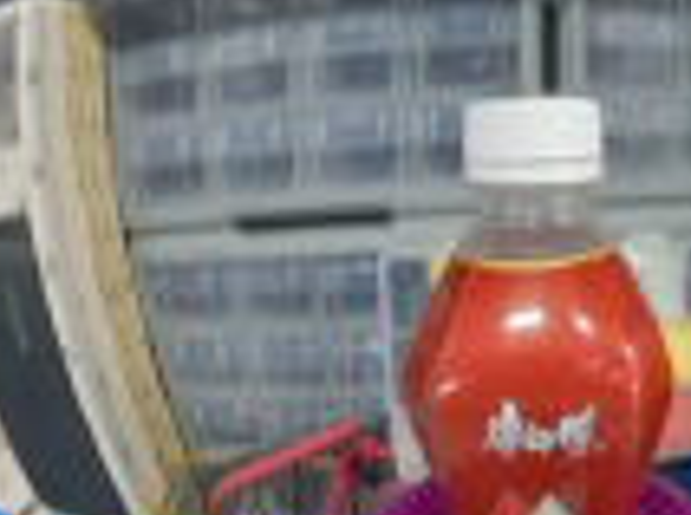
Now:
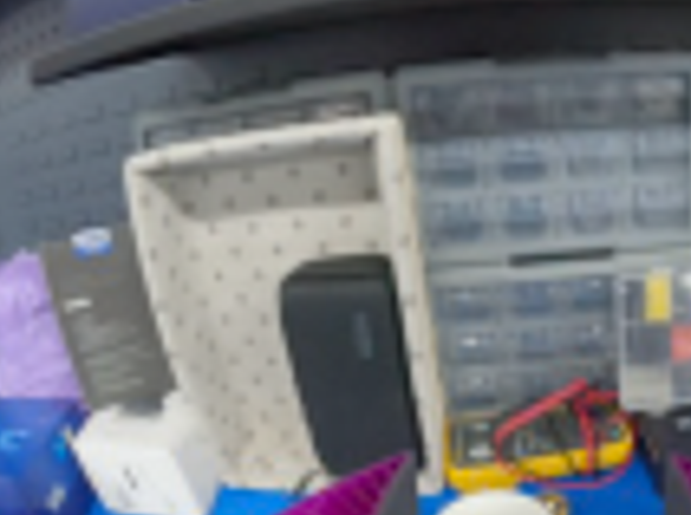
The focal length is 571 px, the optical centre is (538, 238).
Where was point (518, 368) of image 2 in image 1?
[272, 393]
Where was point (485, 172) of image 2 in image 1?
[198, 85]
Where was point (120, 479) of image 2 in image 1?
out of view
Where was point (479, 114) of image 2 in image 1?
out of view
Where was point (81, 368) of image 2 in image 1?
out of view
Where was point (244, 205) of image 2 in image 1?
out of view
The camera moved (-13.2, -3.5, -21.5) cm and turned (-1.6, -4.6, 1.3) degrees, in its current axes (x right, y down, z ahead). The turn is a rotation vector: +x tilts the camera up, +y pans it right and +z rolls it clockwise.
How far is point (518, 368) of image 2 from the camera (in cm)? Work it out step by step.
In image 1: (272, 393)
Lens distortion: too large to triangulate
Depth ≈ 58.2 cm
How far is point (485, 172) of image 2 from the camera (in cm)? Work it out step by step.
In image 1: (198, 85)
Lens distortion: too large to triangulate
Depth ≈ 51.3 cm
